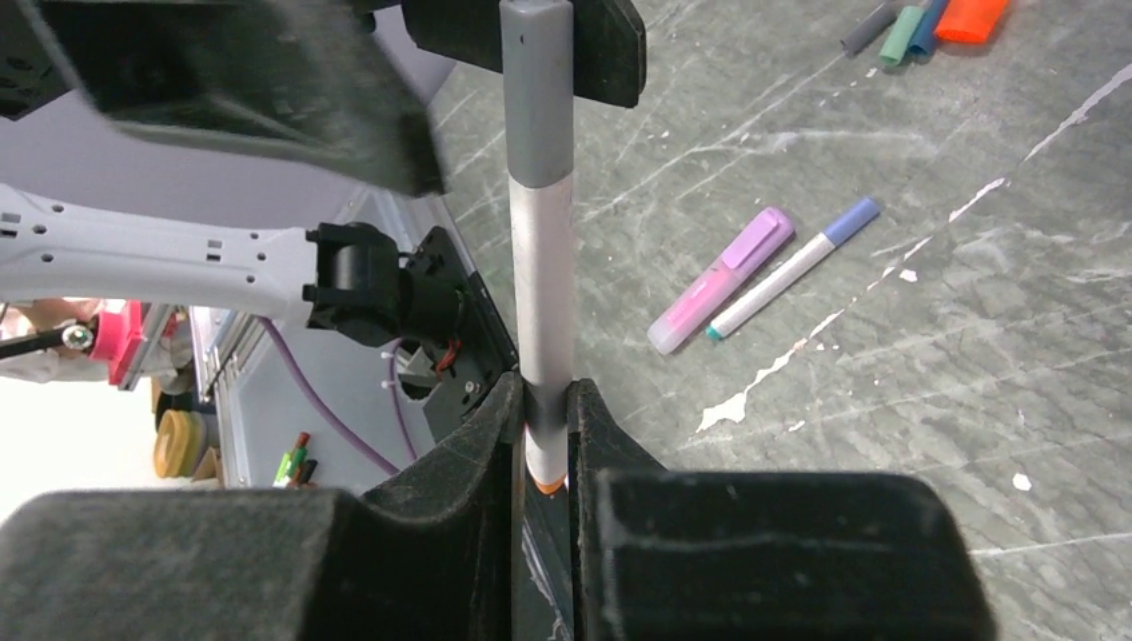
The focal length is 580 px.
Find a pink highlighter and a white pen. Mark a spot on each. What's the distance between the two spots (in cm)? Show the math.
Pink highlighter: pixel (768, 233), depth ≈ 35.1 cm
White pen: pixel (859, 217), depth ≈ 32.7 cm
Gap across the image ≈ 4.4 cm
Depth gap = 35.1 - 32.7 = 2.4 cm
Straight-line distance = √(gap across the image² + depth gap²) = √(4.4² + 2.4²) = 5.0 cm
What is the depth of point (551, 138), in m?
0.105
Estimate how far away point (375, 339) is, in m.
0.479
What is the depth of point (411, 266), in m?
0.616
